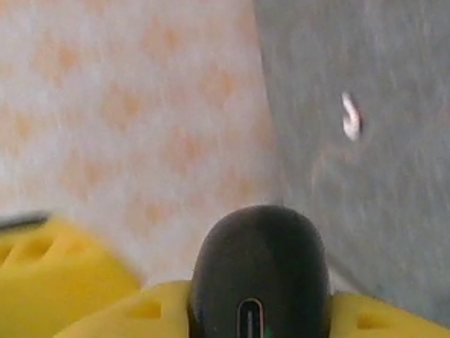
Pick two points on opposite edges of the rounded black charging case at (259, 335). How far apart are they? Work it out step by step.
True size: about 1.8 cm
Edges: (190, 335), (327, 335)
Apparent size = 327 - 190 = 137 px
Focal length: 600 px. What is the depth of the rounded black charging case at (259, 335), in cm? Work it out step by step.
Distance = focal length * true size / apparent size = 600 * 1.8 / 137 = 7.9 cm
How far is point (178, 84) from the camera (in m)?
0.739
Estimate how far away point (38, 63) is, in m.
0.673
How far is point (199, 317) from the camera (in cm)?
8.0
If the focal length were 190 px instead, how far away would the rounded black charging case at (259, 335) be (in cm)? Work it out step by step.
Distance = focal length * true size / apparent size = 190 * 1.8 / 137 = 2.5 cm
